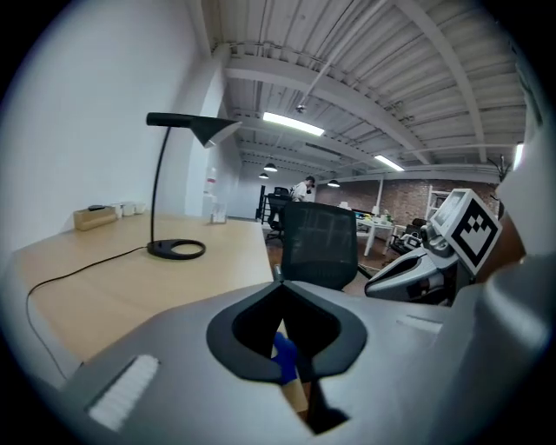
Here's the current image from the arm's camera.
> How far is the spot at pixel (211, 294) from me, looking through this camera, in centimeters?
26.3
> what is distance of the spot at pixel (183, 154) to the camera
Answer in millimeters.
1066
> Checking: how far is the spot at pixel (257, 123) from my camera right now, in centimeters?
300.7
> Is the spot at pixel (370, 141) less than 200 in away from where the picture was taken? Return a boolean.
True
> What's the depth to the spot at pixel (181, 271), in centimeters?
30.7
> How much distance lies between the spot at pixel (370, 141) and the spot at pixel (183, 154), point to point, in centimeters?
433.2
